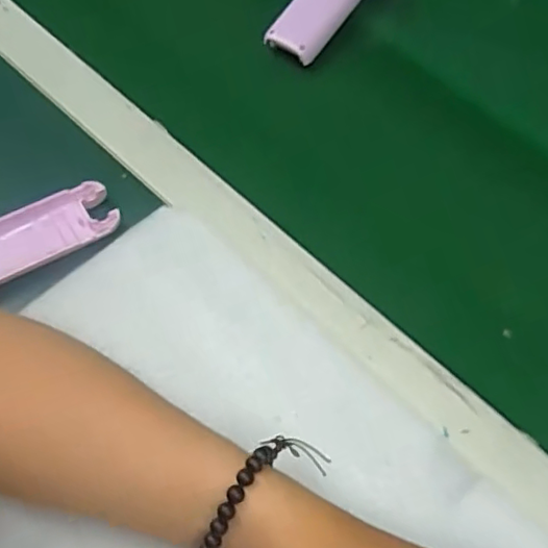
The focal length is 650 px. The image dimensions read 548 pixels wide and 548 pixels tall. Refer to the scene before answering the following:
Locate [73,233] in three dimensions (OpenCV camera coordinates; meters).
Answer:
(-0.133, -0.026, 0.433)

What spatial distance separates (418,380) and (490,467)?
63 mm

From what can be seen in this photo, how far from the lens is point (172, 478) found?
0.292 m

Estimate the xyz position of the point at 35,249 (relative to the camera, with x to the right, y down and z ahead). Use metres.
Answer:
(-0.155, -0.015, 0.424)

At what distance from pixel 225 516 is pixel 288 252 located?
19.1 centimetres

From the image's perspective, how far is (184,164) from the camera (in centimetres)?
45.8

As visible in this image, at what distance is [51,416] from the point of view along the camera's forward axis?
293 mm

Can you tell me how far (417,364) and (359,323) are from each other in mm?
43

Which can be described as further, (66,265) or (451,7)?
(451,7)

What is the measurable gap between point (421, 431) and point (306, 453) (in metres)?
0.074

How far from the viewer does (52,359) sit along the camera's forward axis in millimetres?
306

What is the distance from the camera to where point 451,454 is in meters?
0.361

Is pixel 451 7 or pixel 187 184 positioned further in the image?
pixel 451 7

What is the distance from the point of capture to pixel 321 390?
37.4 centimetres

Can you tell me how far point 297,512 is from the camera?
0.282 m

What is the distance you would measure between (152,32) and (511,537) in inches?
57.40

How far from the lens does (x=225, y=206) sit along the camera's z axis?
43.9 centimetres

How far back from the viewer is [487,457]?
362 millimetres

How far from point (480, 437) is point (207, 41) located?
124.2cm

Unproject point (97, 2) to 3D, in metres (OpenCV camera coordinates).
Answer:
(-0.416, -0.635, 1.578)
